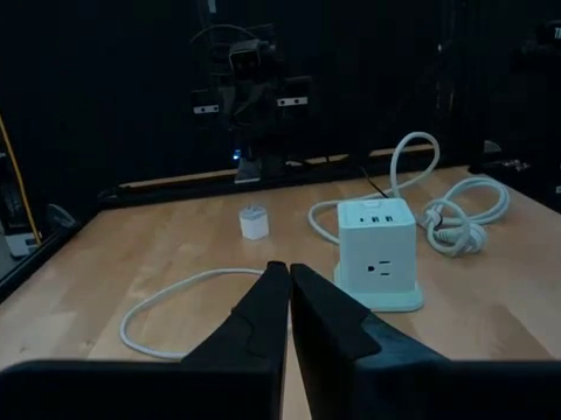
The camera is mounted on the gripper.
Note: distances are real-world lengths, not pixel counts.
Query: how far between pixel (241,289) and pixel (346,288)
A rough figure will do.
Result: about 12 cm
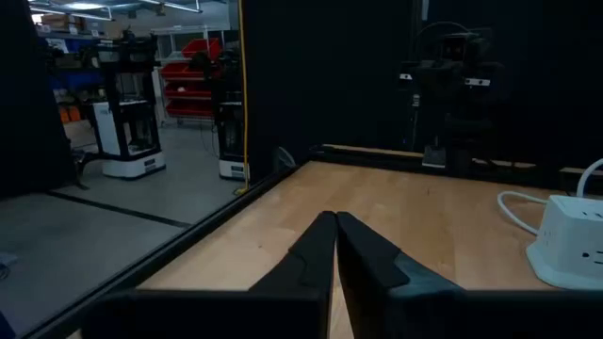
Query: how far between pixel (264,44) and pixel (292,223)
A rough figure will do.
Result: about 117 cm
